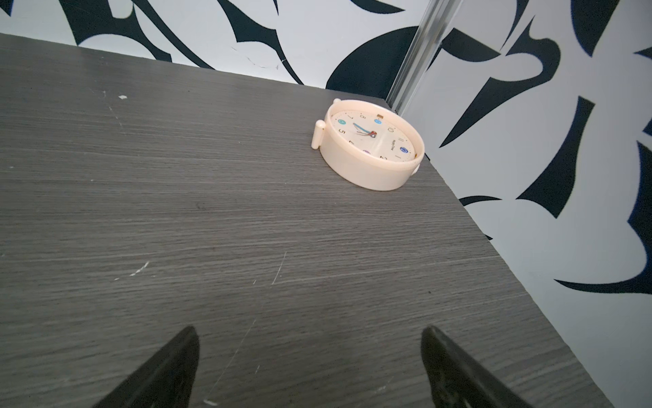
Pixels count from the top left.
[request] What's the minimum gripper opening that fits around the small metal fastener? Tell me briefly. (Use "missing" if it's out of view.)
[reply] missing
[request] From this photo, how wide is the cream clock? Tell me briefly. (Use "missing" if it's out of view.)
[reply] Edge to edge, the cream clock spans 11.2 cm.
